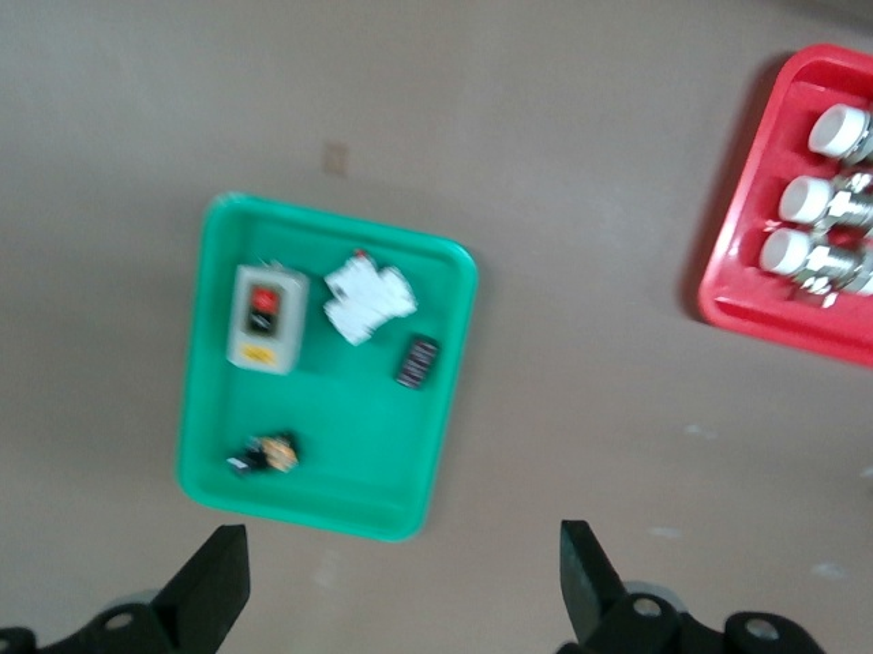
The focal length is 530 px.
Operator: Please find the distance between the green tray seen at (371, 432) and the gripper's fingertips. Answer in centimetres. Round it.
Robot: Estimated at 42cm.
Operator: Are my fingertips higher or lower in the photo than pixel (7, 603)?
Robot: The fingertips are higher in the photo.
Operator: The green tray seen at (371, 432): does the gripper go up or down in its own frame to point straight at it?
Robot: Move down.
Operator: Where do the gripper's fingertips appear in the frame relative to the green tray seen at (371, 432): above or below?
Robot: The gripper's fingertips appear below the green tray seen at (371, 432) in the frame.
